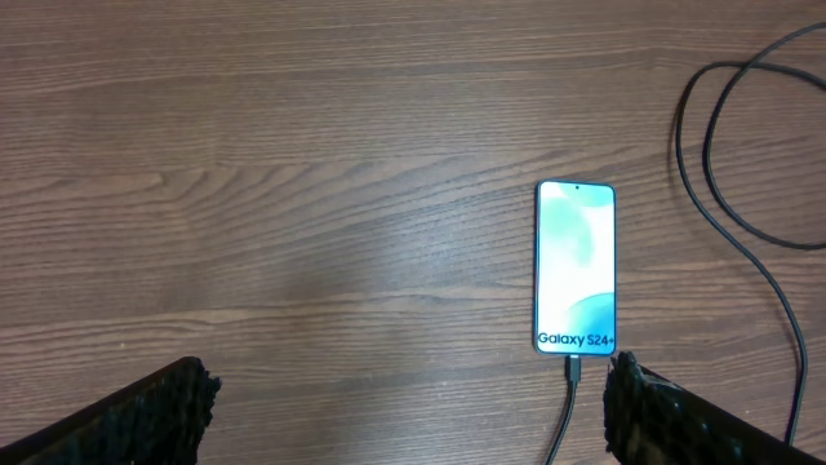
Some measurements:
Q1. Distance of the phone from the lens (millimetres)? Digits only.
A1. 377

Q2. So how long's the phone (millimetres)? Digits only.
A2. 157

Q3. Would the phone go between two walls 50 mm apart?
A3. no

